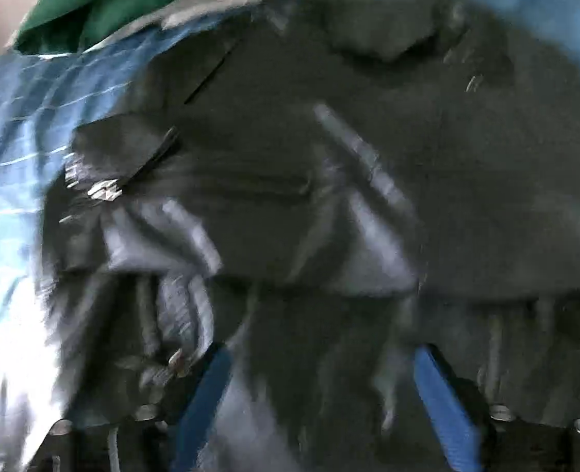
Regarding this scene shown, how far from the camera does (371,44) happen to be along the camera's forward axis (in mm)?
186

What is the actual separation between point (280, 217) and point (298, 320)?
5.6cm

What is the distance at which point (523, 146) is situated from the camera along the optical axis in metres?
0.152

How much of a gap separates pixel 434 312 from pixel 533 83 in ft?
0.584

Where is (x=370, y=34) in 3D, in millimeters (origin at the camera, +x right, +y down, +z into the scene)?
(51, -143, 187)

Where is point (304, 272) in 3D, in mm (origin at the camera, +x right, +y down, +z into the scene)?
(7, 19, 165)

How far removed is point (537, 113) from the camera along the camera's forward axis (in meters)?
0.153

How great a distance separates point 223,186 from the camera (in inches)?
7.15

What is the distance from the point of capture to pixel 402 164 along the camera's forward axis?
168 millimetres

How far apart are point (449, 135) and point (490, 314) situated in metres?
0.106

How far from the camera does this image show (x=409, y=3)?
0.626 feet

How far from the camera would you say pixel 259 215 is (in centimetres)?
17.6

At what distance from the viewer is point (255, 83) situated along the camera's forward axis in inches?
7.90

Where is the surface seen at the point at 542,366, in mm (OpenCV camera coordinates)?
(140, 70, 126)

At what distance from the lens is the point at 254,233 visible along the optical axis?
0.568 ft

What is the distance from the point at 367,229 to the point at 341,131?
0.203 ft

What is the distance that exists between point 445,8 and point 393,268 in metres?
0.210

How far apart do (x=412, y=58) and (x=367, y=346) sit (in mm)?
190
